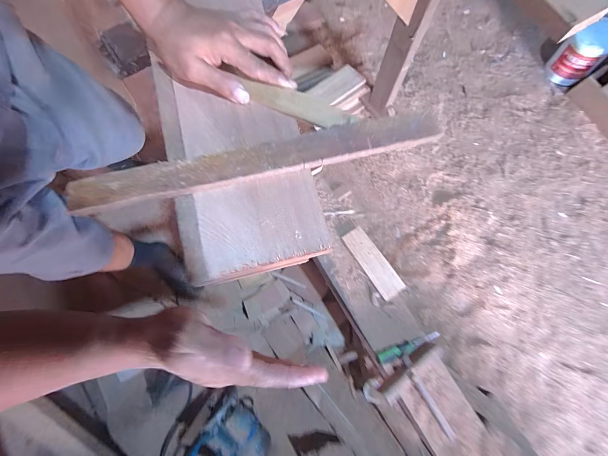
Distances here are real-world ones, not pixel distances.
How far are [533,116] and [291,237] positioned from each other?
4.781 feet

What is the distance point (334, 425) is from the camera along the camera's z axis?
84.3cm

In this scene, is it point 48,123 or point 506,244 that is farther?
point 506,244

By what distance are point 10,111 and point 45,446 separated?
0.72 m

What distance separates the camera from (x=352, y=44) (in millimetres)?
1448

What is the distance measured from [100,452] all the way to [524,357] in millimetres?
1328

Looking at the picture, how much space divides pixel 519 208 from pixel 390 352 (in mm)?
872

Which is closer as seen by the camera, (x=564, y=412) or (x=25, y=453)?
(x=25, y=453)

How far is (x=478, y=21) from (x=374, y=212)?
1.08 m

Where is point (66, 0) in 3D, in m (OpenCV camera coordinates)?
(-1.078, -1.035, 1.329)

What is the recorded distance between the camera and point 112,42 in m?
0.47

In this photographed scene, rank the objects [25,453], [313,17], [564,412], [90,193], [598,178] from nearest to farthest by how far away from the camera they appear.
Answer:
1. [90,193]
2. [25,453]
3. [564,412]
4. [598,178]
5. [313,17]

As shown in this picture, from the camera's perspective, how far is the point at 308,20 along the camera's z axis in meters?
1.45

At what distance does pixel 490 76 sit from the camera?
132.6cm

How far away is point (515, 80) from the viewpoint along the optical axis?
51.30 inches

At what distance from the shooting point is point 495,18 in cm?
135.5

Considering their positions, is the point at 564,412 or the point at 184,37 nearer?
the point at 184,37

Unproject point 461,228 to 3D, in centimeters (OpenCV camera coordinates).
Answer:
(62.1, 0.1, 115.2)

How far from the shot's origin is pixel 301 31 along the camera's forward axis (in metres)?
1.46

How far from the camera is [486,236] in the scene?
1.15 m

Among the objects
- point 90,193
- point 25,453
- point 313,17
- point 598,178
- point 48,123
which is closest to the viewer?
point 90,193

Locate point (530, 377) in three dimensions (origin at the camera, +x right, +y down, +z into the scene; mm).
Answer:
(787, 521, 1016)

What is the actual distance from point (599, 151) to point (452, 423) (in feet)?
4.10
